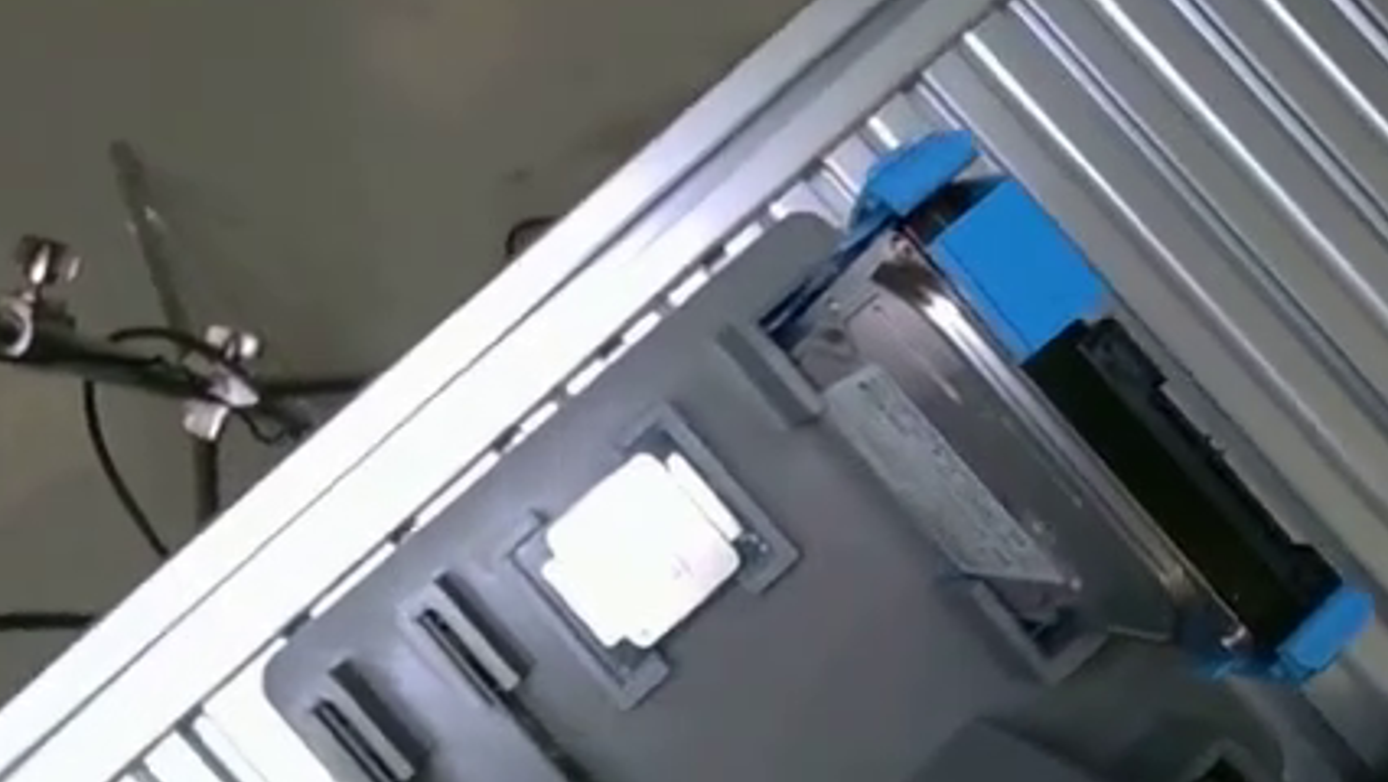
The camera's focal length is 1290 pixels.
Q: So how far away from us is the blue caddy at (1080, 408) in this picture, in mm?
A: The distance between the lens and the blue caddy at (1080, 408) is 218 mm.
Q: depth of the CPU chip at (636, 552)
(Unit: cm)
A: The CPU chip at (636, 552) sits 34.8 cm from the camera.
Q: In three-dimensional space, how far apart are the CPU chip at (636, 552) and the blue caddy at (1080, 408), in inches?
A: Measured point to point, the CPU chip at (636, 552) and the blue caddy at (1080, 408) are 6.1 in apart.
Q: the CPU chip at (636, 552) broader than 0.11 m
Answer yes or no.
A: No
